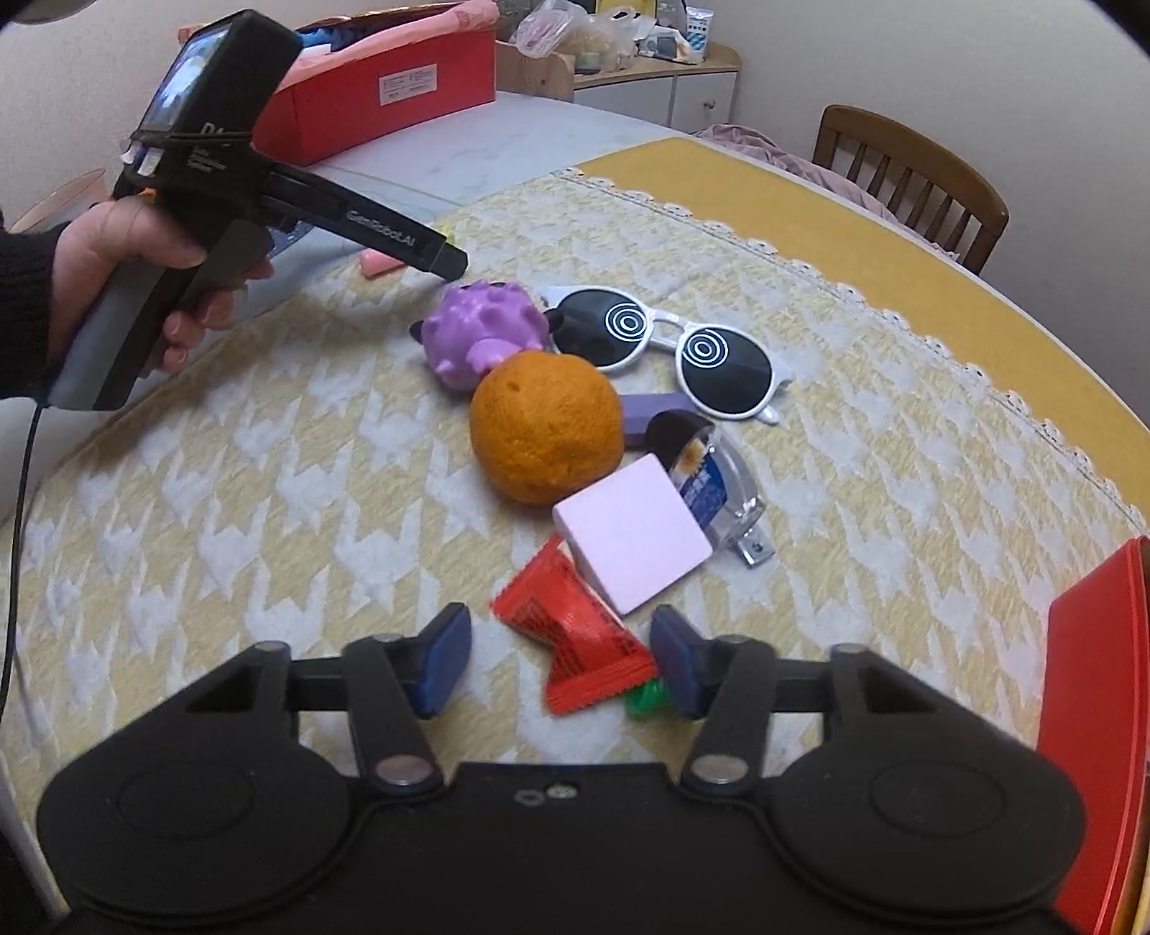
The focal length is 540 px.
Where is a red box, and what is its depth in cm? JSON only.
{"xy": [333, 111], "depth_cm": 40.8}
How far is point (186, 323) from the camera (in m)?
0.192
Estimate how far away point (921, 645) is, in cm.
17.1
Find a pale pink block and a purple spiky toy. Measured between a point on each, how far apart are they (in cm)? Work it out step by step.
Pale pink block: pixel (632, 537), depth ≈ 17.7 cm
Purple spiky toy: pixel (481, 323), depth ≈ 20.0 cm
Difference across the image ≈ 9.8 cm
Depth difference = 20.0 - 17.7 = 2.3 cm
Distance = √(difference across the image² + depth difference²) = √(9.8² + 2.3²) = 10.1 cm
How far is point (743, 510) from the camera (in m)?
0.172
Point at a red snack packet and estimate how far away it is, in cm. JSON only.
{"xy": [548, 602], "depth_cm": 16.6}
